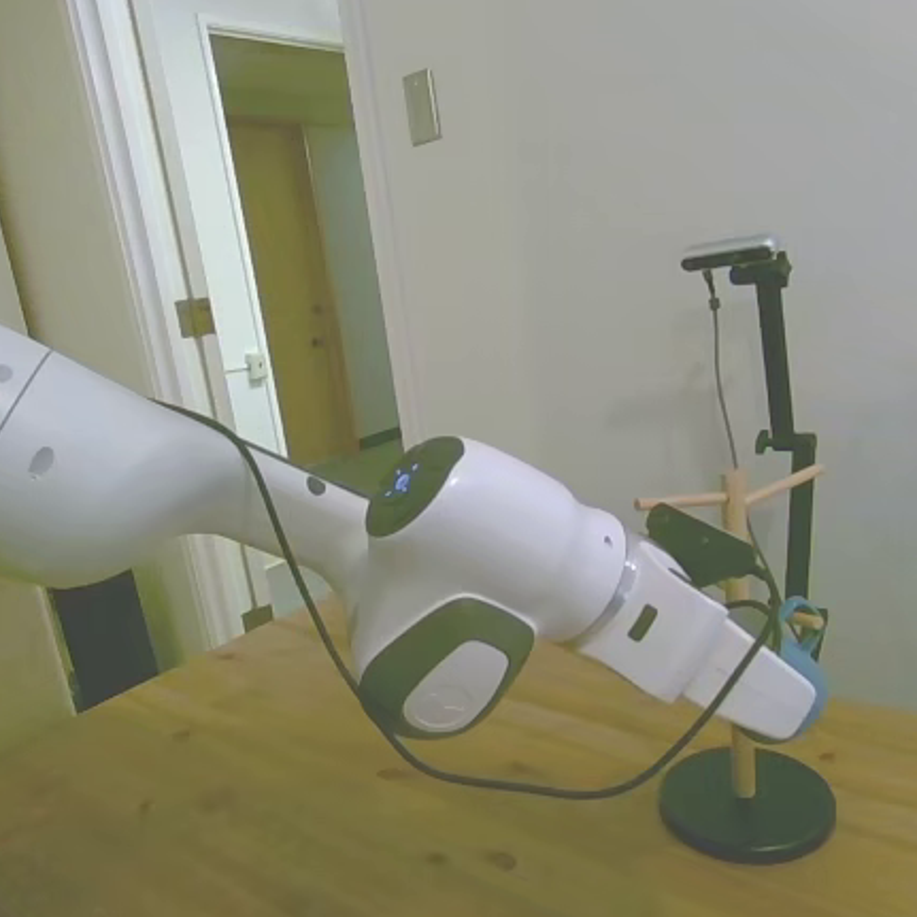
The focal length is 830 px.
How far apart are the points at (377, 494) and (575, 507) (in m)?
0.113
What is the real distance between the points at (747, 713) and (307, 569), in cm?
28.3
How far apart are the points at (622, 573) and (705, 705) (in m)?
0.084
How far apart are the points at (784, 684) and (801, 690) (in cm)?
1.2
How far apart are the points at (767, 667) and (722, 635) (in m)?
0.029
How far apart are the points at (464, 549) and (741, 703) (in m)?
0.174
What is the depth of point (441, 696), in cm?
45.7
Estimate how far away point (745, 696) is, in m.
0.457
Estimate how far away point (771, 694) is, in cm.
46.0
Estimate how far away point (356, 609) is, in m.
0.512
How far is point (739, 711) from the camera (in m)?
0.458
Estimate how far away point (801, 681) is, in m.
0.464
